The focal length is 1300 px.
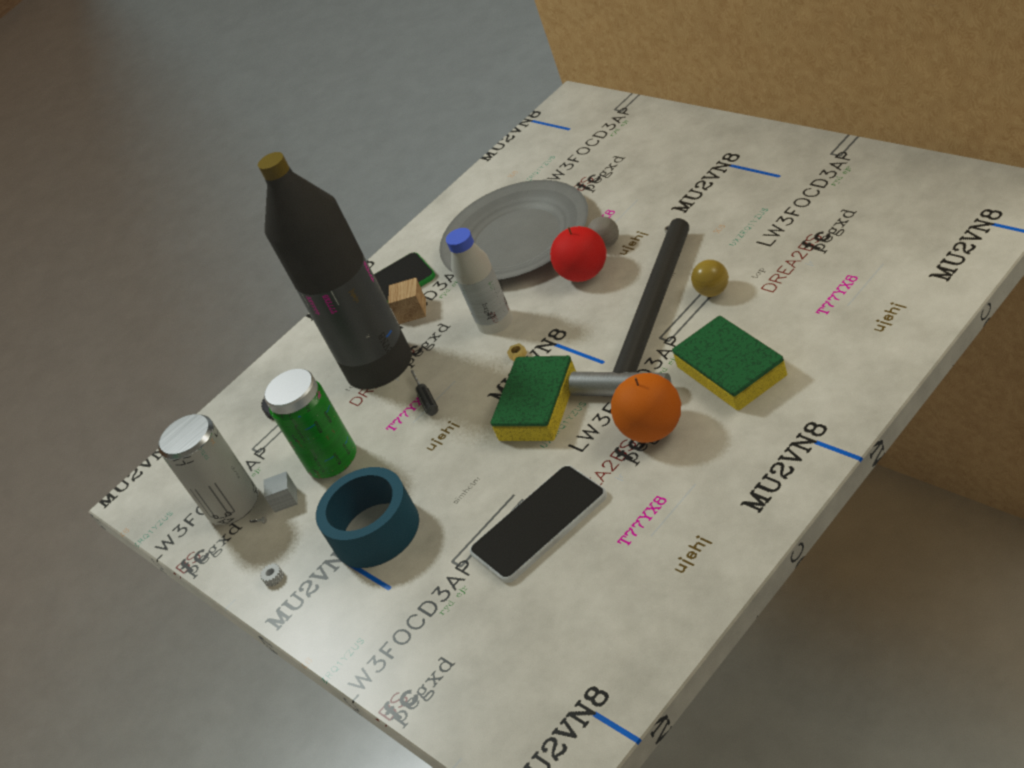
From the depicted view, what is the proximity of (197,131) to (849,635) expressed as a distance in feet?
8.36

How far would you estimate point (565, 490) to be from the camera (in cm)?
134.6

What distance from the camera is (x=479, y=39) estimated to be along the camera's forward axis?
3.59 meters

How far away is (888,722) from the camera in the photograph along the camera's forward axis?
1.78 meters

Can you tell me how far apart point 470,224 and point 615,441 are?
0.48 meters

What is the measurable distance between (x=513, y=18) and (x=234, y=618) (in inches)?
101.38

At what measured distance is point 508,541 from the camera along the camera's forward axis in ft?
4.33

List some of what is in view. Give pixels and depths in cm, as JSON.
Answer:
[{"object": "sponge", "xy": [533, 399], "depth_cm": 142.7}, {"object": "hammer", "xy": [639, 321], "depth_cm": 147.2}]

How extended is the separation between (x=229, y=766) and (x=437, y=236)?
3.067 ft

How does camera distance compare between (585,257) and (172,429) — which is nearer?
(172,429)

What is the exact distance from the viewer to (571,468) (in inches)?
53.78

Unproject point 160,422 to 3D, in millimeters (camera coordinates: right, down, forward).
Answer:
(-753, 82, 2793)

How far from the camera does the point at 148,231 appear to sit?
3405 mm

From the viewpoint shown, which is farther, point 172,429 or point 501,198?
point 501,198

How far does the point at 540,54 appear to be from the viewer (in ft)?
11.21

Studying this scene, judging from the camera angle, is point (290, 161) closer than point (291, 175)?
No

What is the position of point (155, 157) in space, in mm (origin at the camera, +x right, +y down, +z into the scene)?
(-1011, -642, 3698)

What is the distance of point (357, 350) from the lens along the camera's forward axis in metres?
1.54
